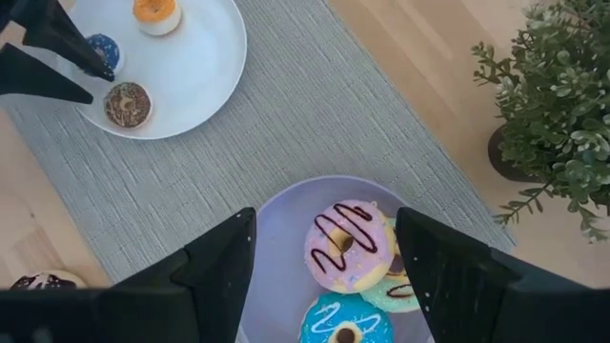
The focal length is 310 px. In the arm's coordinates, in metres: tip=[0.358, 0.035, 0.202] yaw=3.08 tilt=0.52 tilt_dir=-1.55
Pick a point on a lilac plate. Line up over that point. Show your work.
Lilac plate: pixel (286, 248)
Where the gripper would land: (324, 224)
Error right in the picture ≈ -0.038 m
Error up in the picture ≈ -0.023 m
Picture right, in the arm's axes = (cos(yaw), sin(yaw)) = (cos(3.08), sin(3.08)) = (-0.998, 0.062)
Picture up, in the arm's axes = (-sin(yaw), cos(yaw)) = (-0.062, -0.998)
Move = error right * picture right + error up * picture up = -0.038 * (-0.998, 0.062) + (-0.023) * (-0.062, -0.998) = (0.039, 0.021) m
Goal = tip + move = (0.358, 0.035) + (0.039, 0.021) = (0.397, 0.056) m
Distance to move = sqrt(0.039^2 + 0.021^2) = 0.044 m
Lined up to begin with (within 0.02 m)? 0.044 >= 0.02, so no
